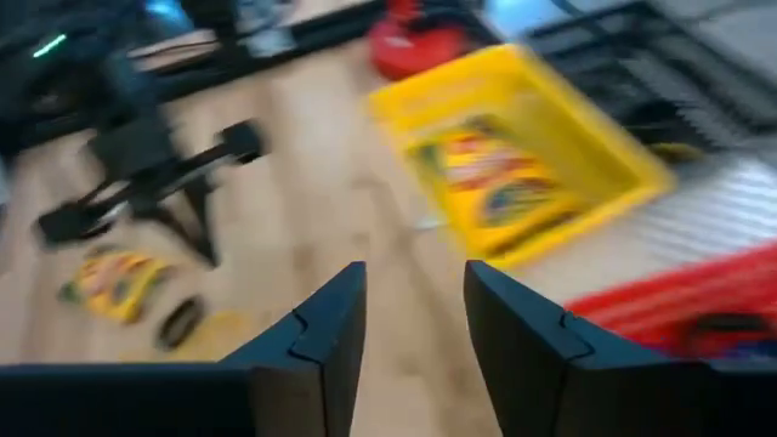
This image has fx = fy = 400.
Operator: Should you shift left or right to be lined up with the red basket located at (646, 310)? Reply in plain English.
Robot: Pretty sure it's right.
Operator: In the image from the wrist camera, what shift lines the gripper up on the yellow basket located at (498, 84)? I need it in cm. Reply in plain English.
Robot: Move 7.2 cm to the right and 4.6 cm up.
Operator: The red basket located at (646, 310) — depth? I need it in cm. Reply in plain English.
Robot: Roughly 21.0 cm.
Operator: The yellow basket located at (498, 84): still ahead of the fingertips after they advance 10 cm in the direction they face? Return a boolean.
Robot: true
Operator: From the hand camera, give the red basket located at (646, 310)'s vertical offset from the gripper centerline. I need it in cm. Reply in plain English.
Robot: Approximately 6.4 cm down.
